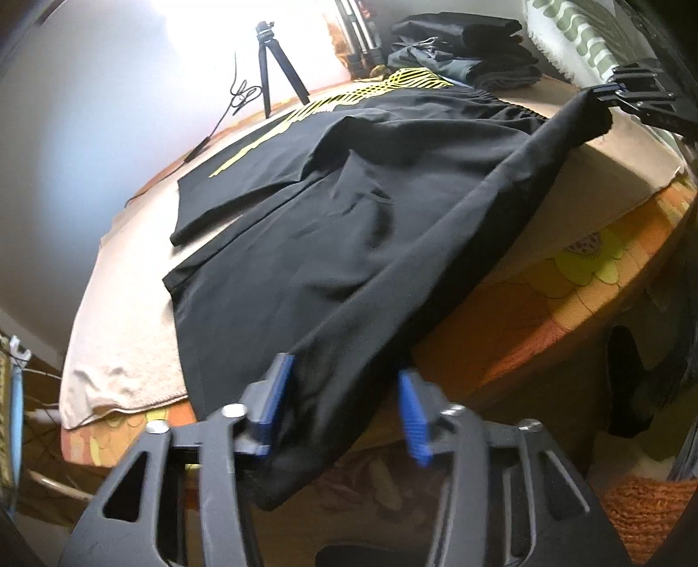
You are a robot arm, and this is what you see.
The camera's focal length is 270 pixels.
- What's the straight distance from the point at <429, 180> over to the point at <360, 130>? Use centimeters.
= 7.8
- How far away from the viewer does the point at <343, 90> sit? Use centimeters.
= 41.3
- What's the distance to the point at <360, 130> from the camera position? Use centimeters.
= 20.4
- So how far away from us is the point at <275, 91> in this picture? Use centimeters.
= 46.7
